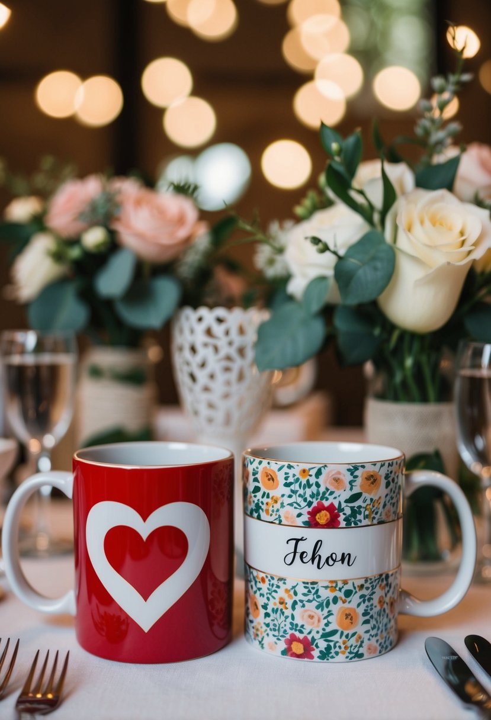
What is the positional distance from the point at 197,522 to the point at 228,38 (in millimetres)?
2264

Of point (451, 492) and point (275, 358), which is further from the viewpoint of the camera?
point (275, 358)

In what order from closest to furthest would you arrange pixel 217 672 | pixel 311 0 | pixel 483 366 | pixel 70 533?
pixel 217 672
pixel 483 366
pixel 70 533
pixel 311 0

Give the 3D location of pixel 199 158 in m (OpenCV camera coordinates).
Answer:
(-0.16, -0.70, 2.47)

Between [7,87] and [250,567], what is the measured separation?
2.19 m

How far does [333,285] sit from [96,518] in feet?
0.99

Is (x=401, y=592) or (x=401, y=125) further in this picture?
(x=401, y=125)

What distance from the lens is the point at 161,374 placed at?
2.37 metres

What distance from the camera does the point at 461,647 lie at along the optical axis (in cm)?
51

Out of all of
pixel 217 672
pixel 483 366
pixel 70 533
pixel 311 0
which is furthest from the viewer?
pixel 311 0

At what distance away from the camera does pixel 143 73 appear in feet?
7.88

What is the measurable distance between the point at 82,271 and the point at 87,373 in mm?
142

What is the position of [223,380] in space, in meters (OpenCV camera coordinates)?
(-0.02, 0.02, 0.77)

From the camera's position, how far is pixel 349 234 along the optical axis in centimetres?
62

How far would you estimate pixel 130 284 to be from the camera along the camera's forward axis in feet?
3.03

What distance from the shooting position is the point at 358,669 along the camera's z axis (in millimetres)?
469

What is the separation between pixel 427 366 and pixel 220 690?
14.3 inches

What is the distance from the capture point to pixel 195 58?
2420 mm

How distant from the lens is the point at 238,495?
0.77 m

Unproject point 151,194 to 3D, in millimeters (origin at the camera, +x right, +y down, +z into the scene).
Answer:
(-121, -213, 923)

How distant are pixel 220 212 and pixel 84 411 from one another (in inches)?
56.4

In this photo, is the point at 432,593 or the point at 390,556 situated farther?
the point at 432,593

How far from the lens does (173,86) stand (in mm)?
2396
